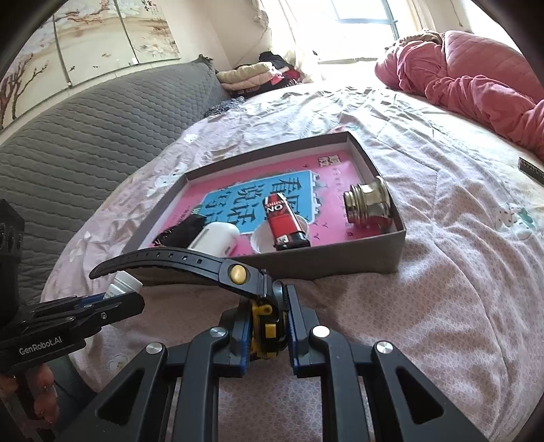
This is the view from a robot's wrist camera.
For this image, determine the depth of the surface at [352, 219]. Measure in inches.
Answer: 6.2 inches.
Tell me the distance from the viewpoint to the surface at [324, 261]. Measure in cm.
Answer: 13.9 centimeters.
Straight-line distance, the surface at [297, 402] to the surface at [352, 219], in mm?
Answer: 138 millimeters.
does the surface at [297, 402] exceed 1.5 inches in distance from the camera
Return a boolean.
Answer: True
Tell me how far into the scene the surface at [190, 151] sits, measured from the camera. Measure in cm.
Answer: 58.0 centimeters.
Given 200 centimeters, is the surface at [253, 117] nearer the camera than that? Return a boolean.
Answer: True
